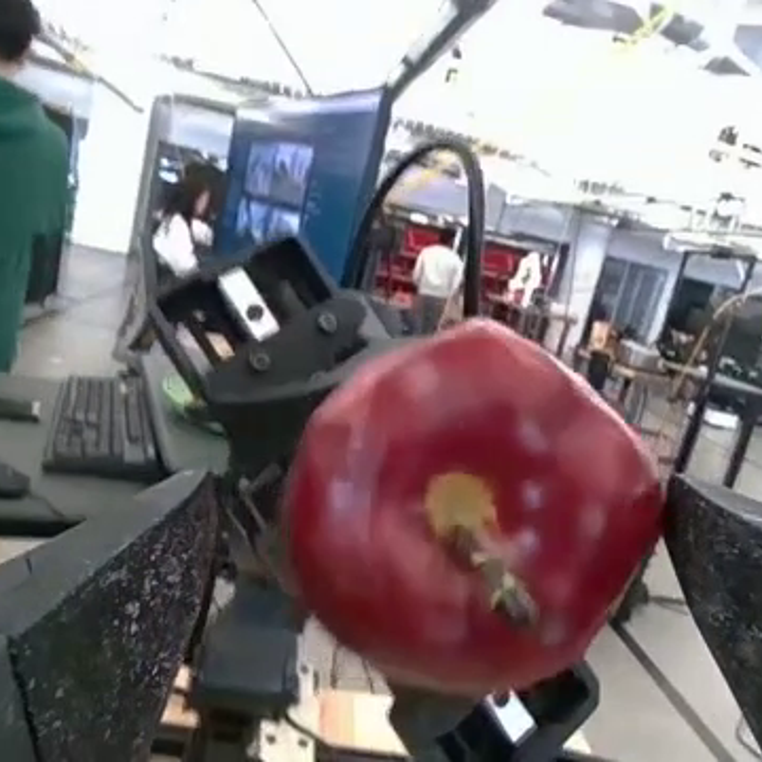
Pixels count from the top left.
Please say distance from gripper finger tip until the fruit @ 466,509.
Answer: 9 mm
